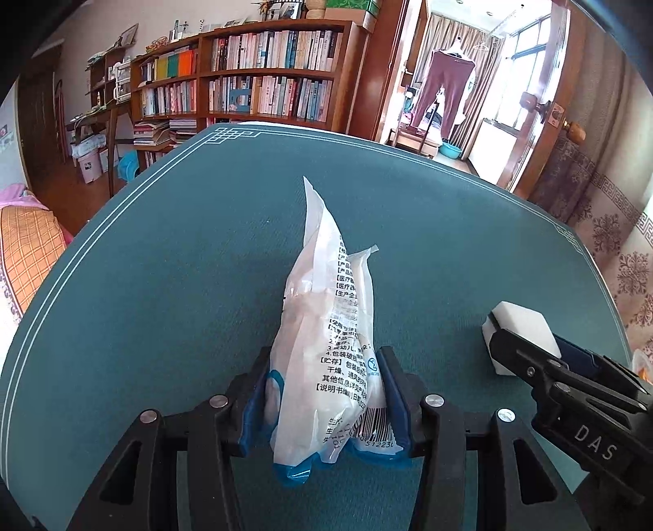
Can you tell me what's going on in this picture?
A black gripper has its jaws around a white and blue plastic package on a dark green table, with shelves of books and a doorway to a bright room behind.
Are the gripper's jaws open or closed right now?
The jaws are partly open, with the white package between them.
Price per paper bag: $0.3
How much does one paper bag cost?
$0.3
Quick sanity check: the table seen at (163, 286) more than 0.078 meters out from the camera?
Yes
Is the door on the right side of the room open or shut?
The door is open.
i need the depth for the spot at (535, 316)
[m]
0.134 meters
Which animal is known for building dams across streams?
The beaver
